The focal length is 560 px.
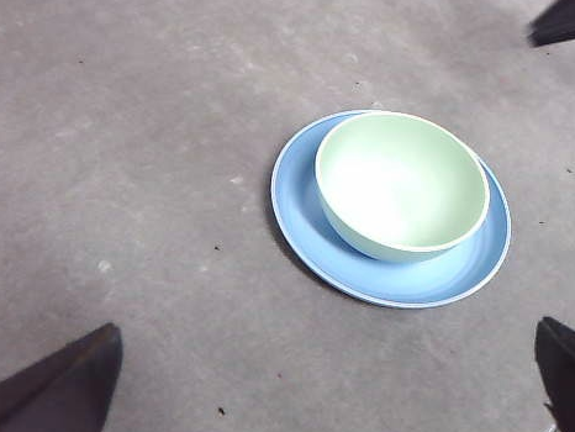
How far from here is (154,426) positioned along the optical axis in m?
0.358

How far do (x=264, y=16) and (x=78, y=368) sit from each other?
1.854 ft

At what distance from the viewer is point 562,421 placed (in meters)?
0.107

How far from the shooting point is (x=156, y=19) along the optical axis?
59.1 centimetres

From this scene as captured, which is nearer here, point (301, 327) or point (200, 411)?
point (200, 411)

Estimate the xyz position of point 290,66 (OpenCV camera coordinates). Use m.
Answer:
(0.003, -0.154, 0.573)

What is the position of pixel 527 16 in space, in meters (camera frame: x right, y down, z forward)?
(0.300, -0.250, 0.678)

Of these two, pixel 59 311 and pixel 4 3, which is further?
pixel 4 3

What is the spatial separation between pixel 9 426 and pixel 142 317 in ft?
1.033

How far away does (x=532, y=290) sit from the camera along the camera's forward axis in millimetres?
445

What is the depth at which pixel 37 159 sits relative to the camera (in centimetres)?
46.9

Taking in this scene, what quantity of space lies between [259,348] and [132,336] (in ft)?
0.280

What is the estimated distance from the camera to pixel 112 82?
531mm

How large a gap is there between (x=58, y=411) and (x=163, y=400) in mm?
280

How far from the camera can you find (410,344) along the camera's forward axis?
0.406m

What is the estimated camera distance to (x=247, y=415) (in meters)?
0.366

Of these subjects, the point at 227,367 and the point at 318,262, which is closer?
the point at 227,367

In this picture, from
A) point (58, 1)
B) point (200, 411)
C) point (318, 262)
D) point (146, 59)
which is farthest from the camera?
point (58, 1)

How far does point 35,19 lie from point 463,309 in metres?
0.487

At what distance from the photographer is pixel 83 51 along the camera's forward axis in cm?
55.0

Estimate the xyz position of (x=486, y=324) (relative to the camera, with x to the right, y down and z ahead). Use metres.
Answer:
(0.153, 0.083, 0.423)

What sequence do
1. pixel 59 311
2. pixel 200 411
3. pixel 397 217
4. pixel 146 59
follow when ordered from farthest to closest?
pixel 146 59 → pixel 397 217 → pixel 59 311 → pixel 200 411

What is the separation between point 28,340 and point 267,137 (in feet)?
0.816
